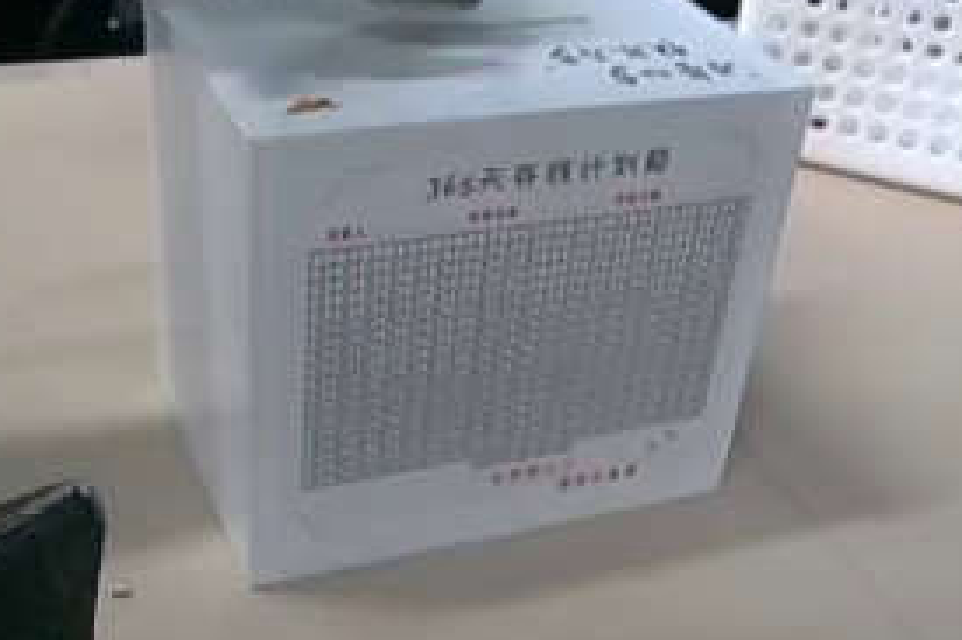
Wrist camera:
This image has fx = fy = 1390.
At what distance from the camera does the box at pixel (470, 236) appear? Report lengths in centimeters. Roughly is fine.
37

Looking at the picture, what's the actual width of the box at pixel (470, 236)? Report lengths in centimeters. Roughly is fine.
19

